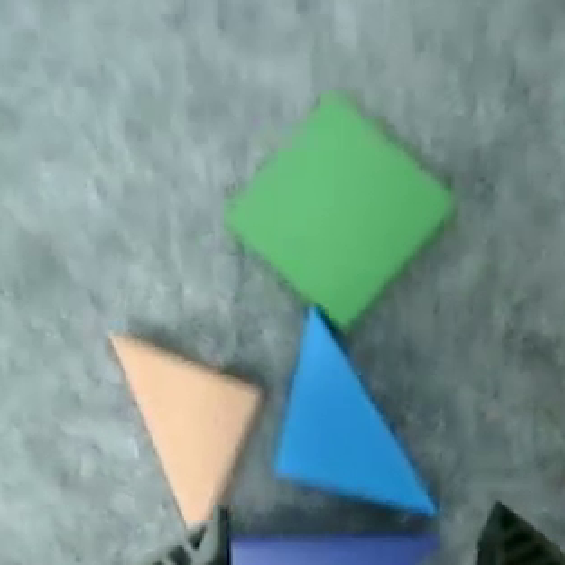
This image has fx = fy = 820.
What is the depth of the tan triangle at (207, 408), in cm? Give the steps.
Actual size: about 2.3 cm
Edge pixels: (148, 433), (258, 388)
Apparent size = sqrt((258 - 148)^2 + (433 - 388)^2) = 119 px
Distance from the camera = focal length * actual size / apparent size = 820 * 2.3 / 119 = 15.8 cm
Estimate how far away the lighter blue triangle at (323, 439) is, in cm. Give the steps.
Actual size: about 2.2 cm
Edge pixels: (274, 468), (377, 408)
Apparent size = sqrt((377 - 274)^2 + (468 - 408)^2) = 119 px
Distance from the camera = focal length * actual size / apparent size = 820 * 2.2 / 119 = 15.2 cm
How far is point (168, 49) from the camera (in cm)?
16.5
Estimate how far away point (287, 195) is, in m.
0.152
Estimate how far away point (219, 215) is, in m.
0.162
